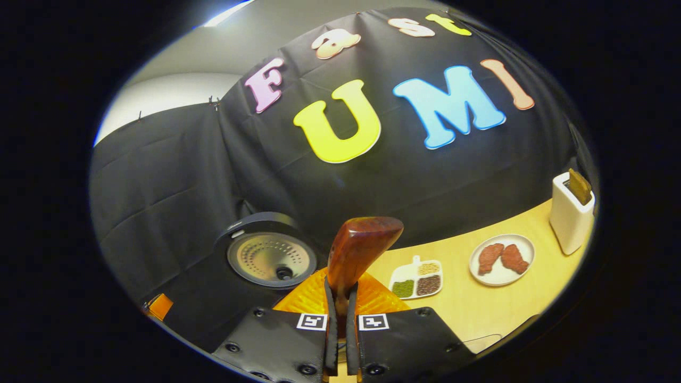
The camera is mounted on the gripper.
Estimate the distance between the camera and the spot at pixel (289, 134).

696 mm.

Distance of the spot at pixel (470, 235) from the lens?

468 mm.

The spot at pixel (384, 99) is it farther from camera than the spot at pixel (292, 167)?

No.

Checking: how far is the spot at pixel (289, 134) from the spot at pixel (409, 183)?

561 mm.

